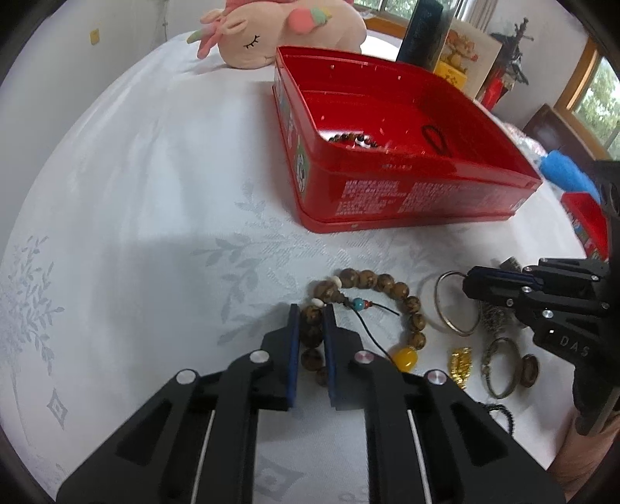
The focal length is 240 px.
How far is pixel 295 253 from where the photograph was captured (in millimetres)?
147

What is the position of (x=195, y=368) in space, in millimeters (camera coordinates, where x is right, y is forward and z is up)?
(-62, 107, -61)

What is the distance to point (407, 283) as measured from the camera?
0.147 meters

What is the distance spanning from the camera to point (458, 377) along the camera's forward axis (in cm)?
11.7

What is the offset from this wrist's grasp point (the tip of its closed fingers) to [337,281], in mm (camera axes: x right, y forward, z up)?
(15, 6, 20)

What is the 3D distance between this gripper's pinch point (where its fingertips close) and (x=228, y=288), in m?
0.050

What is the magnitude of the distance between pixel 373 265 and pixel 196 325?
0.114 meters

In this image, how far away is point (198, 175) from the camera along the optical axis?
16.8cm

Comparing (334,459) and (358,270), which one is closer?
(334,459)

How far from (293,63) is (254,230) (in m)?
0.228

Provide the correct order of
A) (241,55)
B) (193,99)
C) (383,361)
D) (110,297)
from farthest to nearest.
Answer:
(241,55) → (193,99) → (110,297) → (383,361)

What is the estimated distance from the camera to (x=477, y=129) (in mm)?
221

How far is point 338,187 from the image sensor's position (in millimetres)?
119

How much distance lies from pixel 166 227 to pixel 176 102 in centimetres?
21.2

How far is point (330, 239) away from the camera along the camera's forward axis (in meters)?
0.155

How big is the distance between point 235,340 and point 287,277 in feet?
0.155

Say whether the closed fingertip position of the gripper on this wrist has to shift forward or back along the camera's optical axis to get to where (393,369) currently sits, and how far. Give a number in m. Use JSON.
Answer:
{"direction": "back", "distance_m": 0.058}

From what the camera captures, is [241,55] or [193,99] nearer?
[193,99]

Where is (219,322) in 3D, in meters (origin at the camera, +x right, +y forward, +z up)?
(-0.051, 0.121, -0.037)

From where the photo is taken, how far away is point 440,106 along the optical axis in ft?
0.880

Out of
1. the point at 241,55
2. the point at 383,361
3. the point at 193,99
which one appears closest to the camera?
the point at 383,361

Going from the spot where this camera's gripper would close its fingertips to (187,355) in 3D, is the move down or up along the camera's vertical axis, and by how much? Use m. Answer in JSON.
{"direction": "down", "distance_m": 0.020}

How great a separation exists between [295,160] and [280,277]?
0.253 ft

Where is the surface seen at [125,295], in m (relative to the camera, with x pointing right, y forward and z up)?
(-0.119, 0.118, -0.026)

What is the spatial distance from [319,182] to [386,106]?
25.1 centimetres

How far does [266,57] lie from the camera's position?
0.284 metres

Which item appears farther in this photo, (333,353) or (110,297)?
(110,297)
